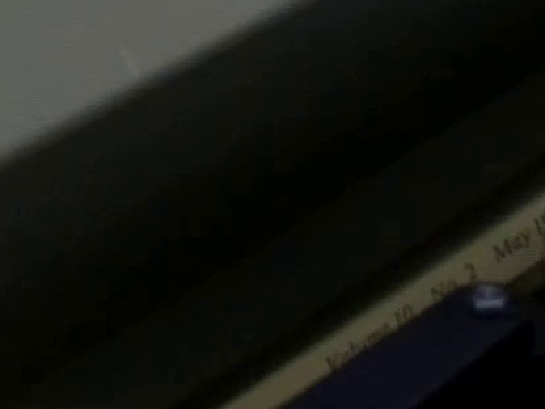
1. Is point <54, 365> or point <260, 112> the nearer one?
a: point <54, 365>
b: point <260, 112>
b
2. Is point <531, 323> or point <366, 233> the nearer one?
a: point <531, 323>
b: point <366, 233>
a
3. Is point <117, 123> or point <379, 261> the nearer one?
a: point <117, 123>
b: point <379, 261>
a
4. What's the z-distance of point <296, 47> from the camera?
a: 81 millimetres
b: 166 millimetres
b
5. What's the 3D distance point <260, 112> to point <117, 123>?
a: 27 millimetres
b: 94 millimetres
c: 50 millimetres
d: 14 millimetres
c
